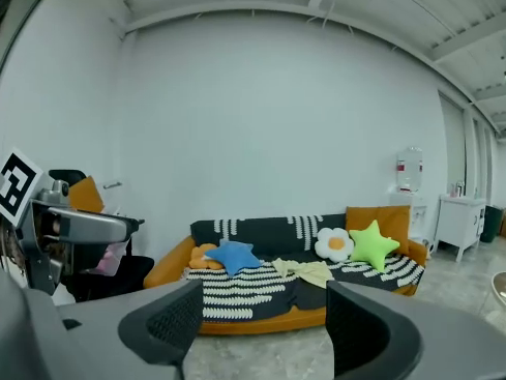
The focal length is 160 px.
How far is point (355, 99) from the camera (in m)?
1.178
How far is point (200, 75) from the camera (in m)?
1.055
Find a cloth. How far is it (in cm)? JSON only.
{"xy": [315, 272], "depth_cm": 88.4}
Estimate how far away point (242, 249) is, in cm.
101.1
